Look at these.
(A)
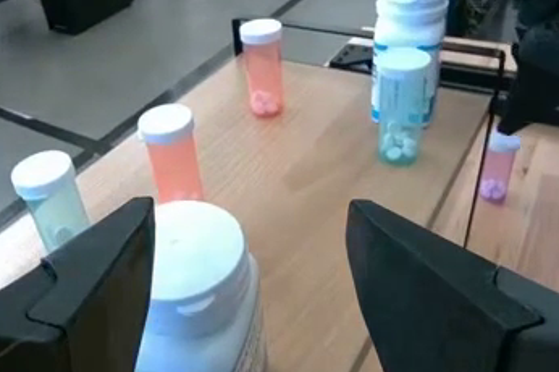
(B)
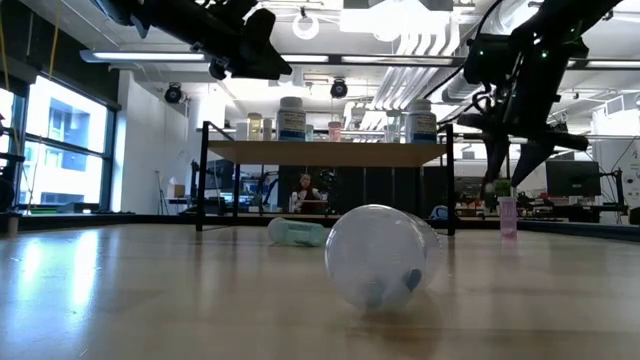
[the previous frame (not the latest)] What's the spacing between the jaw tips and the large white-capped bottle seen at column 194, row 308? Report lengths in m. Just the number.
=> 0.038
